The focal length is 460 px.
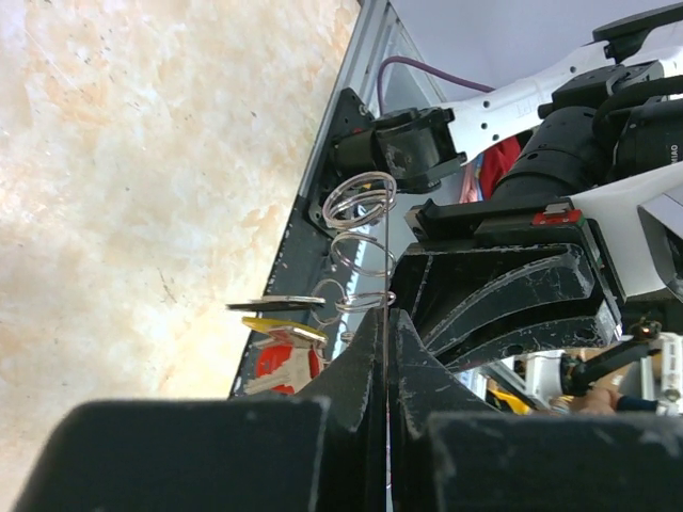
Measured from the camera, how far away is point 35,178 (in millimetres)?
318

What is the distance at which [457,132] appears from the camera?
46.7 cm

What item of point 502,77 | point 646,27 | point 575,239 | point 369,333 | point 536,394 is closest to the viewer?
point 369,333

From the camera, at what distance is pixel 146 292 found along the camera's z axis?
37.2 cm

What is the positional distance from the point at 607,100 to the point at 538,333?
146 millimetres

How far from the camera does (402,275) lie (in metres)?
0.241

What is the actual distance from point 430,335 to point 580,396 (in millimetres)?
975

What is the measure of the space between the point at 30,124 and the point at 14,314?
0.123 m

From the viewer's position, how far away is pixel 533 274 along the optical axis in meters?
0.183

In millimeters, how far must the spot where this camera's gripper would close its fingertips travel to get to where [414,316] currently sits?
78

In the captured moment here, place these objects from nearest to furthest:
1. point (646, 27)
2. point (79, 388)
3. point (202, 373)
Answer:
point (79, 388), point (202, 373), point (646, 27)

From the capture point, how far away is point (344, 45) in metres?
0.607

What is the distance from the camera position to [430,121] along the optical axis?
0.460 m

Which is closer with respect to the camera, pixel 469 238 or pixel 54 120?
pixel 469 238

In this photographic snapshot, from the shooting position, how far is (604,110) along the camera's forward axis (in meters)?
0.244

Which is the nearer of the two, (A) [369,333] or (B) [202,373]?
(A) [369,333]

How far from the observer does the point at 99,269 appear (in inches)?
13.60

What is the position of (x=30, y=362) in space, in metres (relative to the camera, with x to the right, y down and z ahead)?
(-0.194, 0.067, 0.308)

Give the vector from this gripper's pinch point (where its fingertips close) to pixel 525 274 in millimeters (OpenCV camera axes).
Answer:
(61, -12, 36)

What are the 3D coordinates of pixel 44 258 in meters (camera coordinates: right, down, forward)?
(-0.192, 0.002, 0.318)

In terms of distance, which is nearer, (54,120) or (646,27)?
(54,120)

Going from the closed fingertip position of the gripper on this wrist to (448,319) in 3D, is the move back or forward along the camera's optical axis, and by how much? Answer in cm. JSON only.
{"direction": "forward", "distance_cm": 5.4}

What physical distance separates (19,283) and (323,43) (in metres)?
0.426

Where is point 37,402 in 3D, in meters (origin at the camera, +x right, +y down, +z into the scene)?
(-0.191, 0.093, 0.309)

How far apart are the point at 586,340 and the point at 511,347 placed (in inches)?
1.29

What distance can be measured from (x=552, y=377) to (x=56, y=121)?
1.017m

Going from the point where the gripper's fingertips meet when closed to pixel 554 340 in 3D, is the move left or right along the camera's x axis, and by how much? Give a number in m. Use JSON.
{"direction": "right", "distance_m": 0.082}
